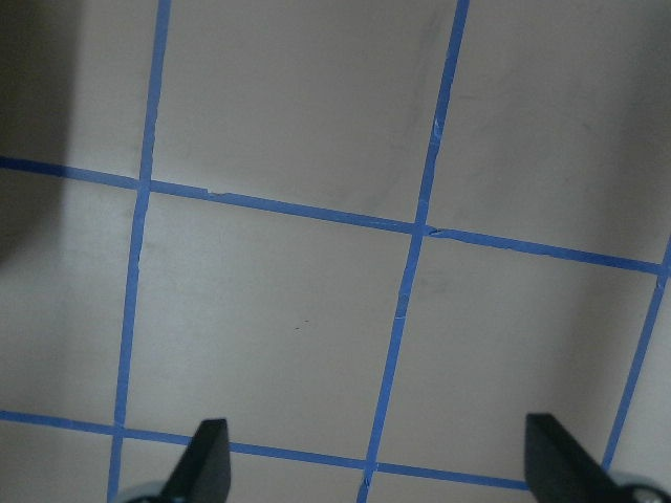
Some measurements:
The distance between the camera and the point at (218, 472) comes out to 13.3 centimeters.
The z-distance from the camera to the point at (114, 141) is 42.1 centimeters.
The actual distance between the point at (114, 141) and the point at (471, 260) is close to 33.7 centimeters.
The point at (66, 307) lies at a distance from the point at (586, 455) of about 45.3 centimeters.
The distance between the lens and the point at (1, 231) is 43.0 centimeters.
